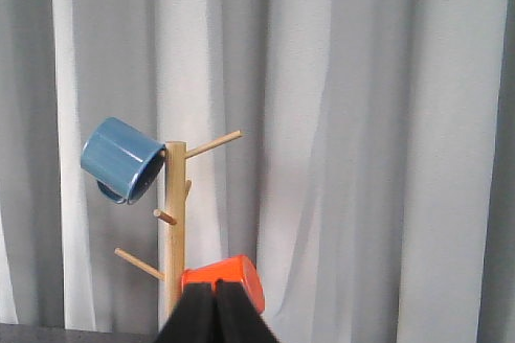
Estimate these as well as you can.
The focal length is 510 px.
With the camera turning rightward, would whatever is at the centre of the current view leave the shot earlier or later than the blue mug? later
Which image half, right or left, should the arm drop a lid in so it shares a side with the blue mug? left
